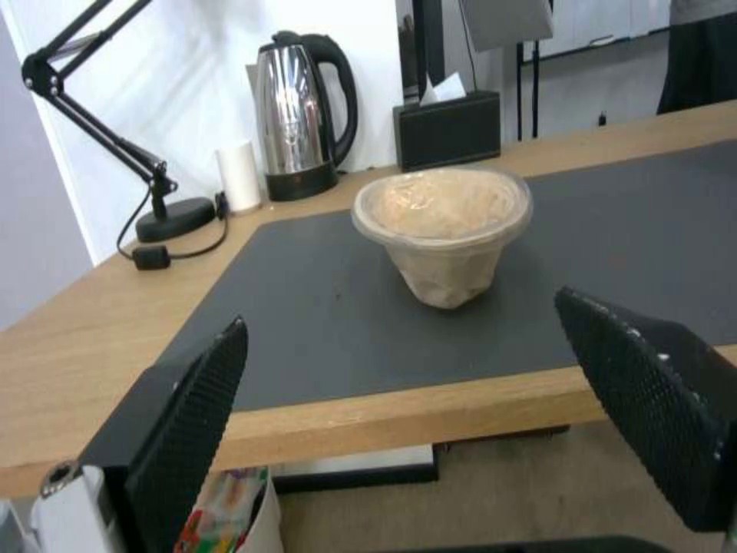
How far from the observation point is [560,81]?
2.632 meters

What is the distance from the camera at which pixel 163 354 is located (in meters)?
0.341

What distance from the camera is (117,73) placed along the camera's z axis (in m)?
0.836

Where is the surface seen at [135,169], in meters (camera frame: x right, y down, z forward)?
(-0.431, -0.150, 0.679)

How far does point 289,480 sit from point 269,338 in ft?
3.515

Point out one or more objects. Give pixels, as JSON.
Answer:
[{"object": "beige round bowl", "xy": [443, 231]}]

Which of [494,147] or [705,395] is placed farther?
[494,147]

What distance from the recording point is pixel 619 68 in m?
2.562

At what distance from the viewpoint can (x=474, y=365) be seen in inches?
10.22

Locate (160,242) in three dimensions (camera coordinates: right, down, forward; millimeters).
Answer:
(-381, -49, 673)

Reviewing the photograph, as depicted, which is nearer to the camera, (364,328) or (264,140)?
(364,328)

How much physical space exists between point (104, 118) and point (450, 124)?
796 millimetres

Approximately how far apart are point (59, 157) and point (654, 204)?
118.7cm

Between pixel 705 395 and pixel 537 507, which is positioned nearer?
pixel 705 395

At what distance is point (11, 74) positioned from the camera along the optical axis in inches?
31.70

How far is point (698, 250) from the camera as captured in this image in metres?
0.338

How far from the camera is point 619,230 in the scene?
1.302ft

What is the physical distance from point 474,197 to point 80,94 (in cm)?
94.2
